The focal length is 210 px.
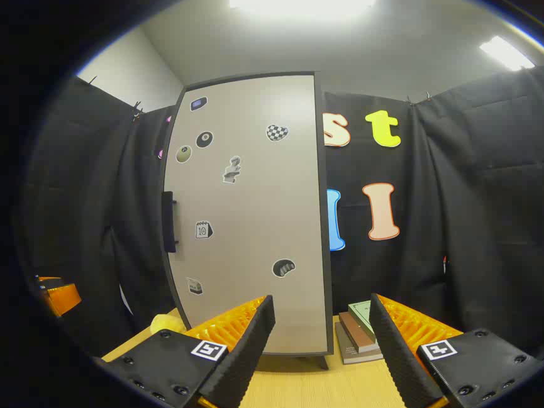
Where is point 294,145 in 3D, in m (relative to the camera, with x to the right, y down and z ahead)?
(0.041, -0.139, 0.405)

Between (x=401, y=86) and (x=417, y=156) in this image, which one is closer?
(x=417, y=156)

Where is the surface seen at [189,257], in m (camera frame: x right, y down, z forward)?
(-0.198, 0.133, 0.426)

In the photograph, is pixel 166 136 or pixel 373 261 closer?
pixel 166 136

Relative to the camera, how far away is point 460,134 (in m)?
0.508

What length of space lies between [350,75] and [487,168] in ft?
3.781

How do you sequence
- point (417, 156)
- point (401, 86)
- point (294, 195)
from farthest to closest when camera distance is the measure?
point (401, 86), point (417, 156), point (294, 195)

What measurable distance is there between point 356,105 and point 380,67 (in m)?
0.438

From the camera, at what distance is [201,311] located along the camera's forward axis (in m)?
0.422

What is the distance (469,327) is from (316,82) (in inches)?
44.31

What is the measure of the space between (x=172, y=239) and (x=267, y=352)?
398mm

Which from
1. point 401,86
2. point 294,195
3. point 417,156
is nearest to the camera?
point 294,195

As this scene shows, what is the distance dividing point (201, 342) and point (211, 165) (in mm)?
409

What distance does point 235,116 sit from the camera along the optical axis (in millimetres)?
432

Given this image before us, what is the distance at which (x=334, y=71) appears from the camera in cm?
111.5

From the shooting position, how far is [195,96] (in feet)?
1.515

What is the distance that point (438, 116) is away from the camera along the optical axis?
617 millimetres

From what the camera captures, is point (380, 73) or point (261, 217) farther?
point (380, 73)

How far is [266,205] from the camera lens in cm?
40.5

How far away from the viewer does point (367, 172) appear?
3.241 feet

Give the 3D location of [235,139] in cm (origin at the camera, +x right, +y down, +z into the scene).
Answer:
(-8.7, -16.0, 42.6)

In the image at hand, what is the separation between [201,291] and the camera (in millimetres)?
421

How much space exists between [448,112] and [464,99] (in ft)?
0.422
